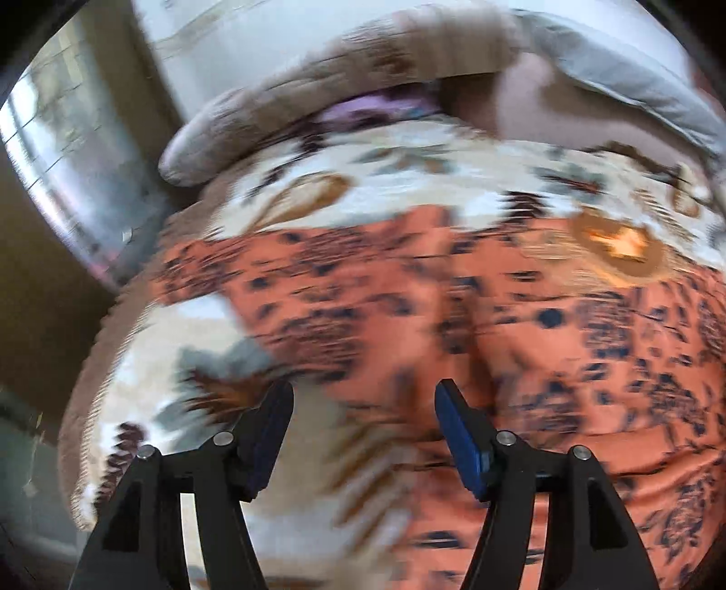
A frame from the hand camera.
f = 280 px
> Let me know the depth of the point at (160, 132). Tell me briefly.
60.1 centimeters or so.
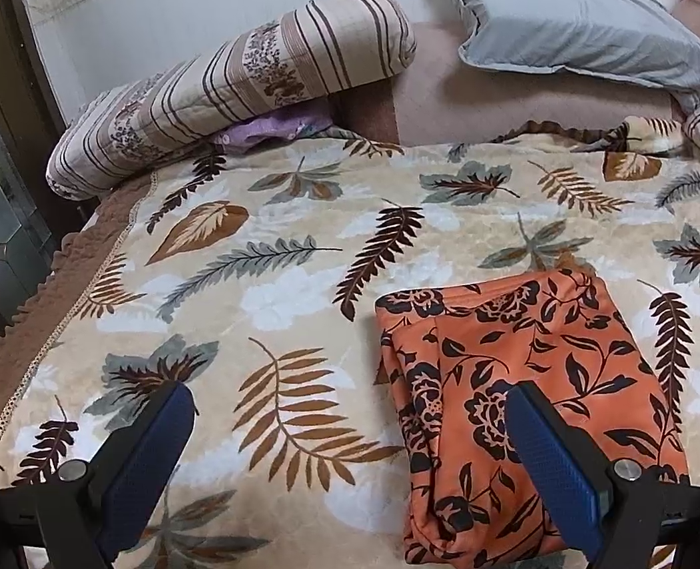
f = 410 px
> Let me know the depth of the point at (289, 50). Tell me briefly.
53.6 centimeters or so.
